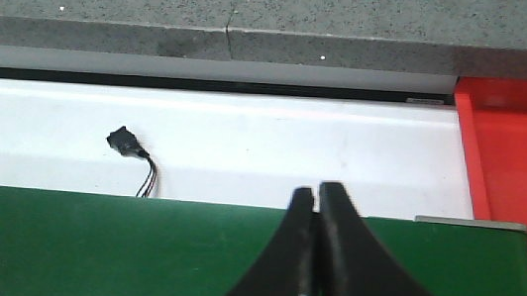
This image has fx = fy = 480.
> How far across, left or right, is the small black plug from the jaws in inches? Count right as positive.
-7
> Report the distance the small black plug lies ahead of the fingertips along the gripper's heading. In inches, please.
13
